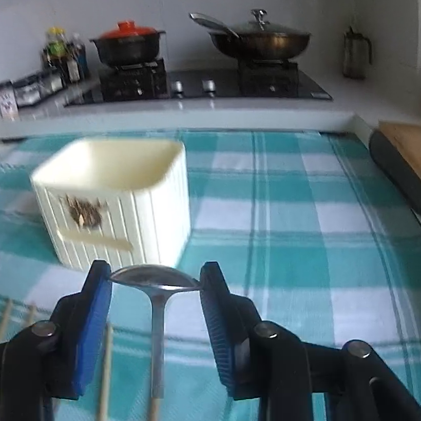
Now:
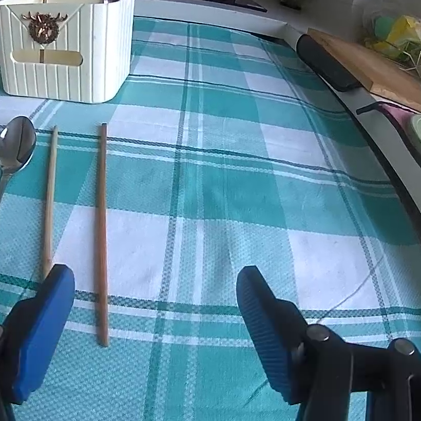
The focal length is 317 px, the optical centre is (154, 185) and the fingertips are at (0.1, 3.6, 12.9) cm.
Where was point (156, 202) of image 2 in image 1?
[207, 420]
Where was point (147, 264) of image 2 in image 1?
out of view
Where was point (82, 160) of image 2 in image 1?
[137, 367]
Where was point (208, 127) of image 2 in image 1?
[273, 308]
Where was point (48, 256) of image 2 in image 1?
out of view
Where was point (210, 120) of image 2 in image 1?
[275, 296]
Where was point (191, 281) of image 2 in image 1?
out of view
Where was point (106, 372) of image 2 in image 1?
out of view
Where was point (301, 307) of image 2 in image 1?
out of view
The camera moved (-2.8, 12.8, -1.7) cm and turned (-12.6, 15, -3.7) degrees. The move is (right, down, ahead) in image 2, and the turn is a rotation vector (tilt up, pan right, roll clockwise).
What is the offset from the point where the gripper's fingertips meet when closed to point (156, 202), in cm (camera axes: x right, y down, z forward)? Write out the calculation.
Same point in image 1: (207, 420)
Lens distortion: too large to triangulate
Estimated depth ≈ 25.7 cm
Right of the camera = (x - centre x) · depth / focal length = (156 - 154) · 25.7 / 317 = 0.2 cm
Down from the camera = (y - centre y) · depth / focal length = (202 - 185) · 25.7 / 317 = 1.4 cm
From the fingertips = (right, down, depth) - fingertips = (0.2, 1.4, 25.7) - (0.1, 3.6, 12.9) = (0.1, -2.2, 12.8) cm
Between the fingers? no
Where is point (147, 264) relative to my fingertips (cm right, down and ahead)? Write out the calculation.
Same point in image 1: out of view, so can't triangulate
Estimated depth ≈ 21.3 cm
Right of the camera ≈ -0.5 cm
Down from the camera ≈ 5.5 cm
From the fingertips = (right, down, depth) - fingertips = (-0.5, 5.5, 21.3) - (0.1, 3.6, 12.9) = (-0.6, 1.9, 8.4) cm
Between the fingers? no
